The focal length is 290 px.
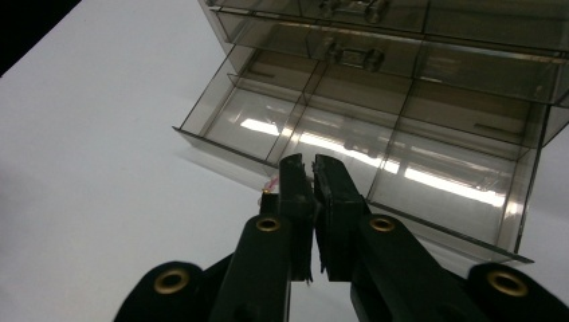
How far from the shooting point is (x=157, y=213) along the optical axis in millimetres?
224

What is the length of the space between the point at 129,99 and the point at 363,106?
0.230 m

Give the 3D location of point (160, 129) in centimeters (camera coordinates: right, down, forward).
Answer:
(-11.3, -2.8, 26.5)

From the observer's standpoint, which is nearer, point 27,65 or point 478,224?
point 478,224

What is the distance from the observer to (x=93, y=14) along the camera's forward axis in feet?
1.303

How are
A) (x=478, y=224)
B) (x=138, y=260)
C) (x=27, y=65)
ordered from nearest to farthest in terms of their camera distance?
(x=478, y=224) → (x=138, y=260) → (x=27, y=65)

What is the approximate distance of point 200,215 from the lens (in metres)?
0.214

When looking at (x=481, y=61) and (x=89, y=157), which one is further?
(x=89, y=157)

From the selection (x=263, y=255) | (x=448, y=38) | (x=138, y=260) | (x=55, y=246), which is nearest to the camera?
(x=263, y=255)

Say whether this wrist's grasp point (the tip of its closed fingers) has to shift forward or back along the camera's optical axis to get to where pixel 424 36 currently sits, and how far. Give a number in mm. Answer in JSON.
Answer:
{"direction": "forward", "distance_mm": 40}

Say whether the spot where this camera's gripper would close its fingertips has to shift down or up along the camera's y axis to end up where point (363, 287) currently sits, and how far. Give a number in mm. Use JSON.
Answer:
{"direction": "down", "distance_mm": 25}

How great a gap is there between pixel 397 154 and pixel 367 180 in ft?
0.092

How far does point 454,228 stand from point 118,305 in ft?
0.730

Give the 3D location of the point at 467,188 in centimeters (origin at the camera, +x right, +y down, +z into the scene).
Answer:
(11.3, 1.7, 17.8)

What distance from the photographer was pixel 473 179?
18.0 cm

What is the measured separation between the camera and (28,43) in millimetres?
412

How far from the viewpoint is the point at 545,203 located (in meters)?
0.164

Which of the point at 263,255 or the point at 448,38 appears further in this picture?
the point at 448,38

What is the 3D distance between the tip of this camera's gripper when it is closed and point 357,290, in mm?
48

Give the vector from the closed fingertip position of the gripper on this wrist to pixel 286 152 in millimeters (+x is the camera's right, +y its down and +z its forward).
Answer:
(-7, -13, 109)

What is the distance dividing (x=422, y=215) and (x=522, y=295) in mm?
131

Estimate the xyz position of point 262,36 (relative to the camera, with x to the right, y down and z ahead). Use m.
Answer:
(-0.016, -0.090, 0.211)

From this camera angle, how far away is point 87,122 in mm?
294

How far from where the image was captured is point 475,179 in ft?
0.589

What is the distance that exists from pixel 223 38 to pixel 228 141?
0.083m

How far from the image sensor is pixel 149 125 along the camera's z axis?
0.271 m

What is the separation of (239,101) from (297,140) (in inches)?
2.75
